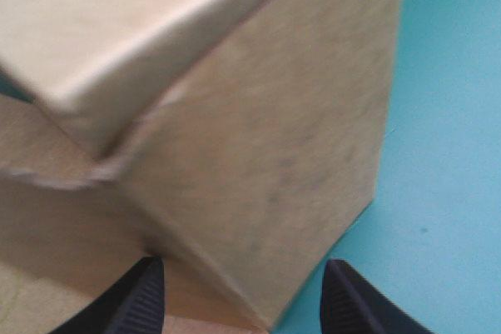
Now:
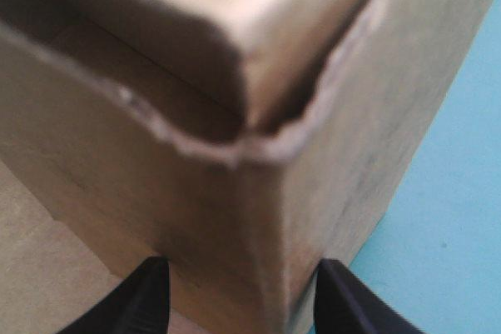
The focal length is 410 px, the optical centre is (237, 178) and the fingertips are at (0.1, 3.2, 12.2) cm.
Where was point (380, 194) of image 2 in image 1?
[341, 185]
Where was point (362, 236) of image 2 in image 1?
[337, 218]
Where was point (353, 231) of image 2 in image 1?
[313, 215]
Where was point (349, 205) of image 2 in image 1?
[279, 196]
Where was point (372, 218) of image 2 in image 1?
[347, 204]
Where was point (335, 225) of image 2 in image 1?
[267, 210]
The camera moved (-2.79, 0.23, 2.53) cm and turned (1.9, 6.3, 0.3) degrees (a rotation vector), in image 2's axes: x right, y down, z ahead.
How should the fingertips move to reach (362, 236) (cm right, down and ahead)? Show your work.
Match in image 1: (337, 218)
Lens distortion: small
With the camera's turn undone = (337, 218) rotated by (-1.9, -6.3, -0.3) degrees = (291, 230)
Disparity in x = 291 - 362 = -71 px
Pixels from centre = 291 - 237 = 54 px
Depth = (focal length * move right - pixels from centre * move ahead) / disparity = (410 * (-2.79) - 54 * 2.53) / (-71) = (-1143.9 - 136.62) / (-71) = -1280.52 / (-71) = 18.0 cm
Right of the camera = (x - centre x) * depth / focal length = (362 - 237) * 18.0 / 410 = 5.5 cm
Down from the camera = (y - centre y) * depth / focal length = (236 - 178) * 18.0 / 410 = 2.5 cm
Offset = (right, down, depth) - fingertips = (5.5, 2.5, 18.0) - (0.1, 3.2, 12.2) = (5.4, -0.7, 5.8) cm
Between the fingers? no
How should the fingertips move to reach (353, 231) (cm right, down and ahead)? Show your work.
Match in image 1: (313, 215)
Lens distortion: small
With the camera's turn undone = (313, 215) rotated by (-1.9, -6.3, -0.3) degrees = (268, 228)
Disparity in x = 268 - 353 = -85 px
Pixels from centre = 268 - 237 = 31 px
Depth = (focal length * move right - pixels from centre * move ahead) / disparity = (410 * (-2.79) - 31 * 2.53) / (-85) = (-1143.9 - 78.43) / (-85) = -1222.33 / (-85) = 14.4 cm
Right of the camera = (x - centre x) * depth / focal length = (353 - 237) * 14.4 / 410 = 4.1 cm
Down from the camera = (y - centre y) * depth / focal length = (231 - 178) * 14.4 / 410 = 1.9 cm
Offset = (right, down, depth) - fingertips = (4.1, 1.9, 14.4) - (0.1, 3.2, 12.2) = (4.0, -1.3, 2.2) cm
Between the fingers? no
